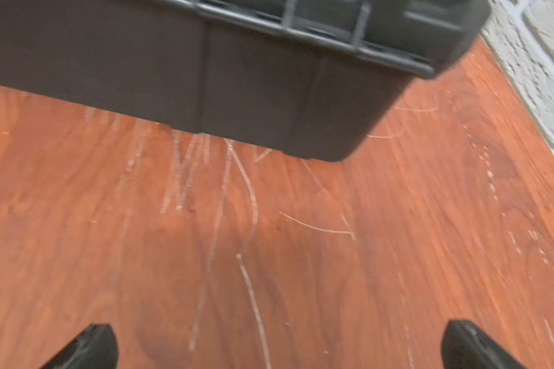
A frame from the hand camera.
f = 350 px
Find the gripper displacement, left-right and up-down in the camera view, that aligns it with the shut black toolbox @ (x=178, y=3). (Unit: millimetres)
Left 39 mm, up 76 mm.

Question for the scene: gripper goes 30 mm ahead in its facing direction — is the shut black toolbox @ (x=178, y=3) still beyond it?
Yes.

